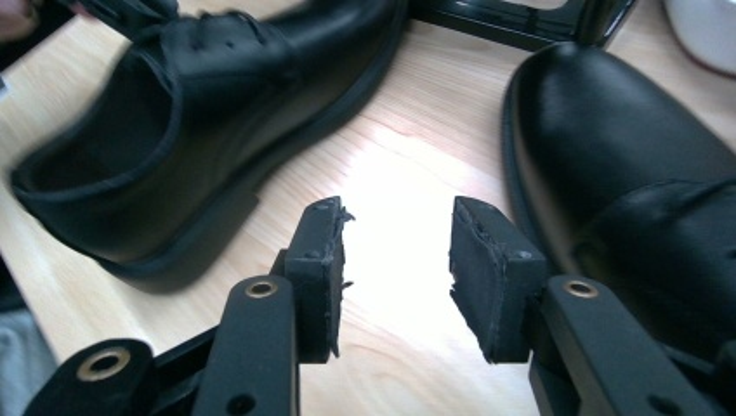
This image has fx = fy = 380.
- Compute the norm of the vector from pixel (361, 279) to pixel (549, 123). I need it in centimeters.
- 12.6 centimeters
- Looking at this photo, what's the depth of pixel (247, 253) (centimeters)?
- 24.2 centimeters
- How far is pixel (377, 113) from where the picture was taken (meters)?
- 0.272 meters
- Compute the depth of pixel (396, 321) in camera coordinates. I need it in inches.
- 7.9 inches
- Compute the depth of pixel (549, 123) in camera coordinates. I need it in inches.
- 6.9 inches
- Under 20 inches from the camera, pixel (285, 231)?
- Yes
